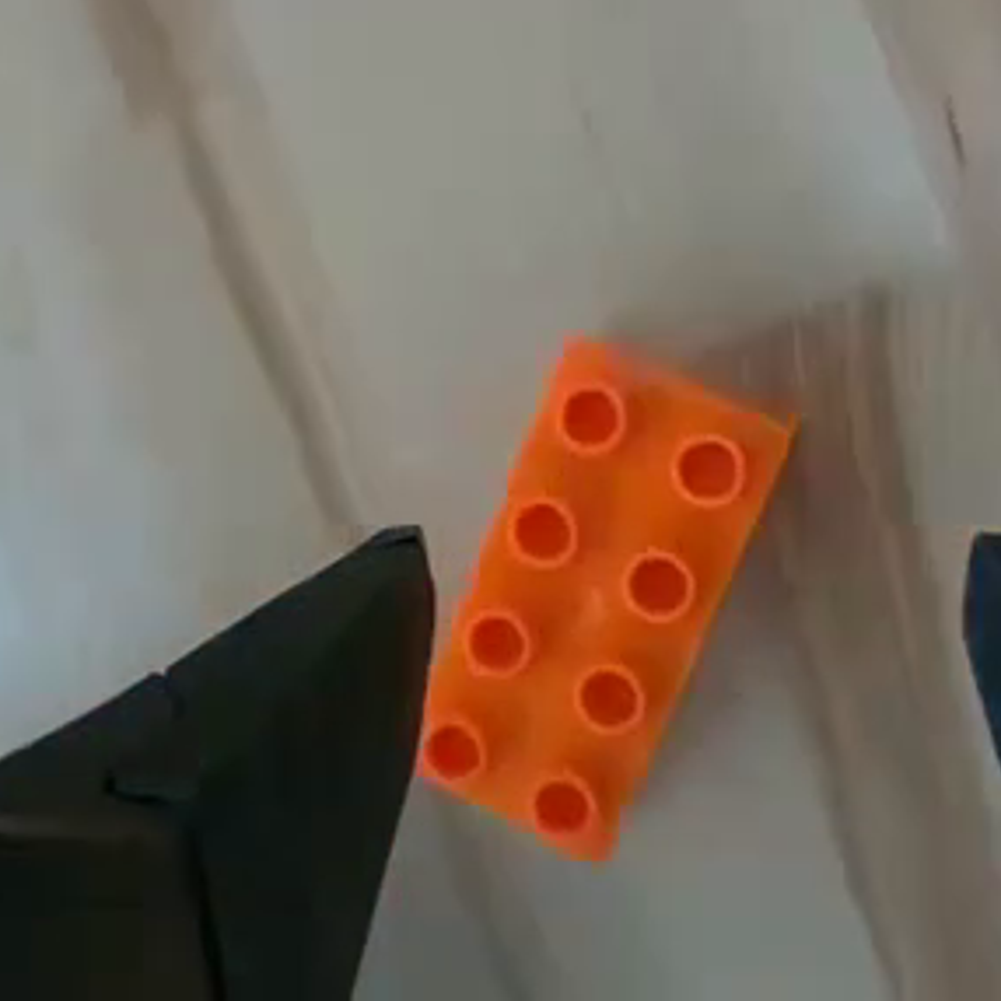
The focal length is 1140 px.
Operator: Planning a pinch grasp: is the orange block narrower than the 6.2 cm finger gap? Reply YES or NO.
Robot: YES
Operator: What's the camera depth reading for the orange block?
Robot: 14.4 cm
Operator: Guess the length of the orange block.
Robot: 6.2 cm
